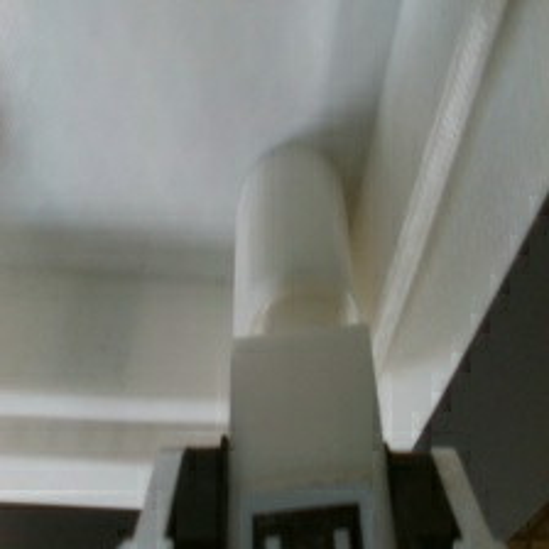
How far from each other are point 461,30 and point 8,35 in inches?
3.86

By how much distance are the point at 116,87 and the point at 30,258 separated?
0.160ft

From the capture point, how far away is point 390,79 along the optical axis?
0.321 feet

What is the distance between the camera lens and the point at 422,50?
0.272 feet

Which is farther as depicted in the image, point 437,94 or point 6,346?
point 6,346

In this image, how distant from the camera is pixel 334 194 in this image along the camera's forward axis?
0.107 m

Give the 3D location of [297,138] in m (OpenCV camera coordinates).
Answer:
(0.005, -0.020, 0.106)

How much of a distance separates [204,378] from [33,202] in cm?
5.7

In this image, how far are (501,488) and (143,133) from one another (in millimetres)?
225

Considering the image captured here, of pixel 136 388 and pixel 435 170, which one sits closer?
pixel 435 170

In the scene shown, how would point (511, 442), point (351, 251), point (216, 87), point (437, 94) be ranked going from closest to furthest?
1. point (437, 94)
2. point (216, 87)
3. point (351, 251)
4. point (511, 442)

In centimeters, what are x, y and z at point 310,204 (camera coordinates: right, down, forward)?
(0.8, -1.0, 10.2)

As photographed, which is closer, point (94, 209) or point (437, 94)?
point (437, 94)

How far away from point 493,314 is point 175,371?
0.120 metres

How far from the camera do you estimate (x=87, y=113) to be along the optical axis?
0.100m

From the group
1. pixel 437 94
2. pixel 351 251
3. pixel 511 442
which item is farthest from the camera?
pixel 511 442

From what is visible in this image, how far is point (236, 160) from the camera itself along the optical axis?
0.108 meters

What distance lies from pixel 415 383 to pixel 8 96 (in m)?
0.117

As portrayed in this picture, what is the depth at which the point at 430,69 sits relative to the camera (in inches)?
3.14

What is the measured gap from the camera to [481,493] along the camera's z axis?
0.743ft

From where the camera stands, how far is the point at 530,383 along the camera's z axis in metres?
0.175

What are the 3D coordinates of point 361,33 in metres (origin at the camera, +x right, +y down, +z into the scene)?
(0.020, -0.032, 0.094)

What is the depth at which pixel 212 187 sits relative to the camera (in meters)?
0.112
